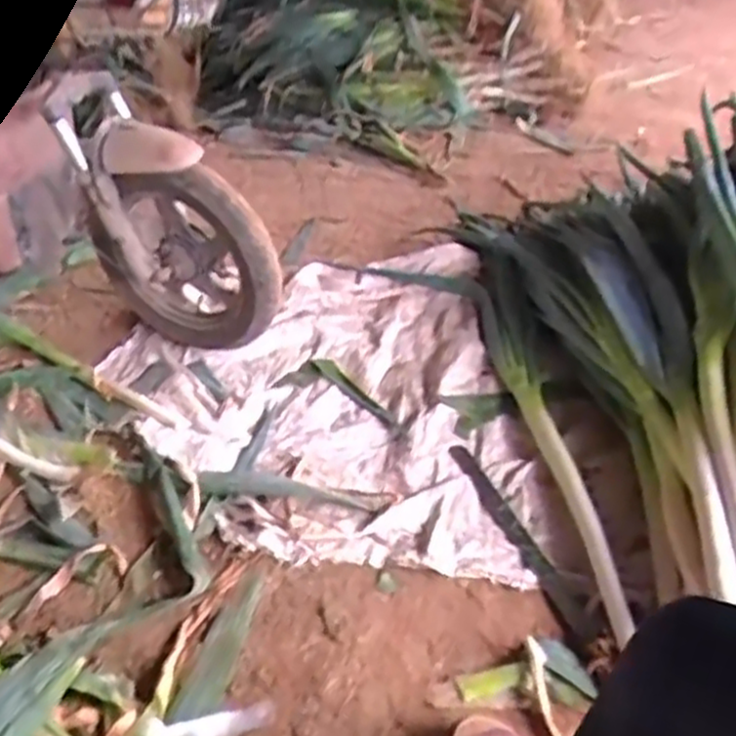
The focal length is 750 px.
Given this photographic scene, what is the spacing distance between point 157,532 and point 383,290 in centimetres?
63.0

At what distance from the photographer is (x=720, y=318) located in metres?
0.957

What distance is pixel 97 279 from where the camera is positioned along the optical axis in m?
1.529

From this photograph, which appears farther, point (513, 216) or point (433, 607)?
point (513, 216)

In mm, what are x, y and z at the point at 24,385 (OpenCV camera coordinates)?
(-573, 29, 1248)

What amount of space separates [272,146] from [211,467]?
3.904 ft

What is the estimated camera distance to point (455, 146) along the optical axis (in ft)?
6.427

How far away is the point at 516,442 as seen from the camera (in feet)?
3.569

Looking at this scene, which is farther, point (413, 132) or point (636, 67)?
point (636, 67)

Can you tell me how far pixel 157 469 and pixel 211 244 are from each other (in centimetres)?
37.7

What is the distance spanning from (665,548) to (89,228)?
39.50 inches

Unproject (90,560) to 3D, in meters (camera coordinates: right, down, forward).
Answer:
(-0.363, 0.252, 0.976)

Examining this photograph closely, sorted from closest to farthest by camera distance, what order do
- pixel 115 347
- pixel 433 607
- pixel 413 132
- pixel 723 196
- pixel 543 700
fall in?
pixel 543 700, pixel 433 607, pixel 723 196, pixel 115 347, pixel 413 132

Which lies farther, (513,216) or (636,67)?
(636,67)

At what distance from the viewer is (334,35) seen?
2.161 metres

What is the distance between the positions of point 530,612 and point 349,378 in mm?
526

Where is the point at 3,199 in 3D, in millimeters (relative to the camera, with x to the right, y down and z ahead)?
(-572, -264, 1173)

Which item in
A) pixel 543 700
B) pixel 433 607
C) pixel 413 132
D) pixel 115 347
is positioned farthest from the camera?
pixel 413 132

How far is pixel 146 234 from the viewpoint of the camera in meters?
1.198

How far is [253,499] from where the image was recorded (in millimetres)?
1028

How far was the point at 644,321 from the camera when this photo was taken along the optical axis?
3.507 feet

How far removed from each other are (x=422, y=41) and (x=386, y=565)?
67.85 inches

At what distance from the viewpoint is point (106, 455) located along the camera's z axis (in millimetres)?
1116
